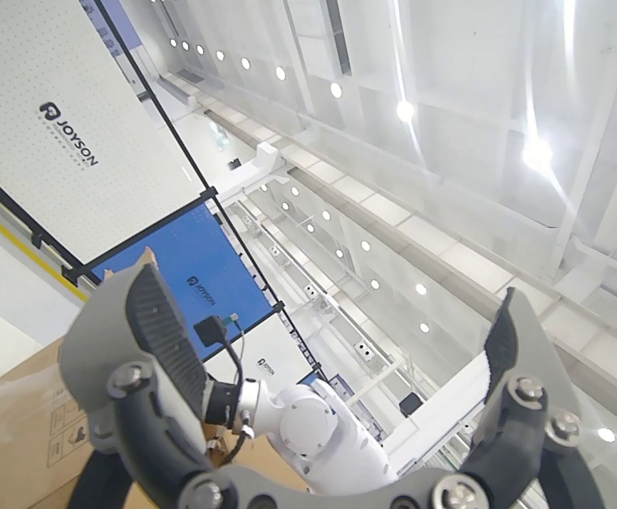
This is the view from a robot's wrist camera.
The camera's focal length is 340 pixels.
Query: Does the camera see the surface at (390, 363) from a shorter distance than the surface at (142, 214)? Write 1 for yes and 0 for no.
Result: 0
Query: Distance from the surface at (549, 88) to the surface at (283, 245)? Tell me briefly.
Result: About 5.86 m.
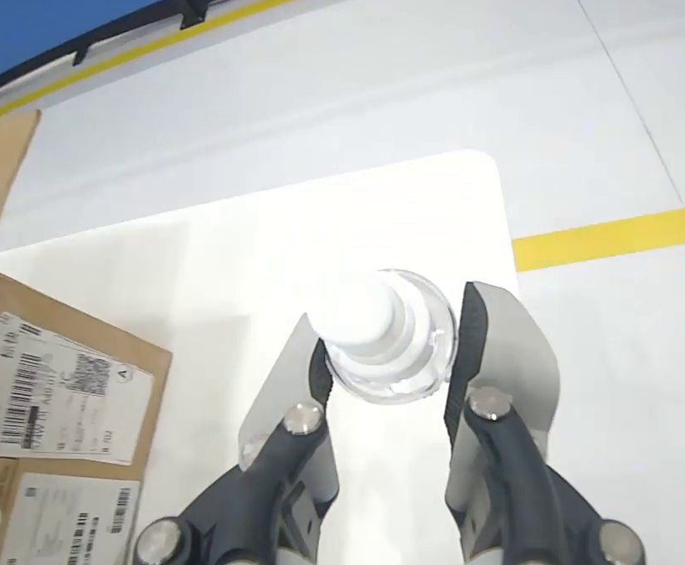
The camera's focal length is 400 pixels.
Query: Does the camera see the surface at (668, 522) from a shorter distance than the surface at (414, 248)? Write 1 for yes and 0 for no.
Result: 0
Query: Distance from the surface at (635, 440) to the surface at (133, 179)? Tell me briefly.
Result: About 1.86 m.
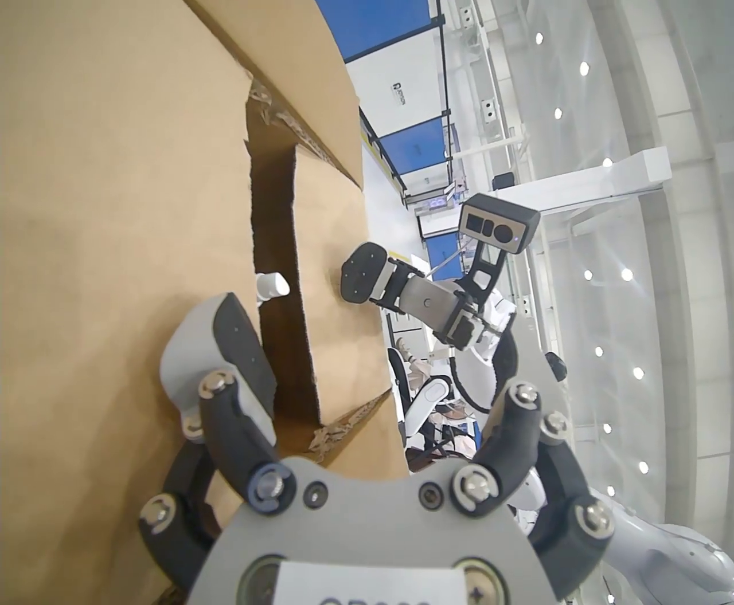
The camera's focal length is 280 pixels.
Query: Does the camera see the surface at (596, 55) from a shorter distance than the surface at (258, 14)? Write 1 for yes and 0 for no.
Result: 0
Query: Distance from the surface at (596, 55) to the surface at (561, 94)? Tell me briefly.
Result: About 0.85 m.
